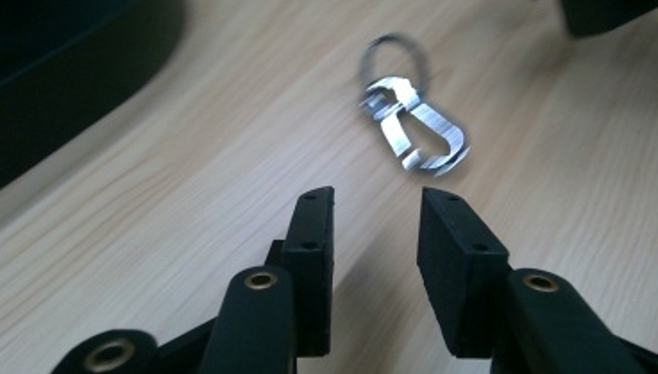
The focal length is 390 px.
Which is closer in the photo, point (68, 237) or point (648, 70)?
point (68, 237)

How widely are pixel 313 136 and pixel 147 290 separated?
7.8cm

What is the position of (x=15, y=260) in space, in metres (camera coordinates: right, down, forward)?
(-0.097, 0.023, 0.122)

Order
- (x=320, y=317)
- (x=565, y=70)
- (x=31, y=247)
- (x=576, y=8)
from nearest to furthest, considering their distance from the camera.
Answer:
(x=320, y=317)
(x=31, y=247)
(x=576, y=8)
(x=565, y=70)

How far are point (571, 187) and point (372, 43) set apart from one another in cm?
10.4

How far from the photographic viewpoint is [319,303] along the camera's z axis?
7.2 centimetres

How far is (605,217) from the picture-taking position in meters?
0.131

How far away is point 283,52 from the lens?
6.95 inches

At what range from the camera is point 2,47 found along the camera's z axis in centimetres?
17.2

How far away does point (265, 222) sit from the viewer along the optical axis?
13.0cm

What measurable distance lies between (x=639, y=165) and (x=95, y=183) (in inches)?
7.88

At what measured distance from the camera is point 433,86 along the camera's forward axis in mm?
166

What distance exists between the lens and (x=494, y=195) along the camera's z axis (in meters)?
0.136

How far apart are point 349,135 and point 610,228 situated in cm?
9.7

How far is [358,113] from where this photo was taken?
15.7 centimetres

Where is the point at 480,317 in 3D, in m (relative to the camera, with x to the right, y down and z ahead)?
(0.028, 0.024, 0.071)

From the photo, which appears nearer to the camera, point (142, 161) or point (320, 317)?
point (320, 317)
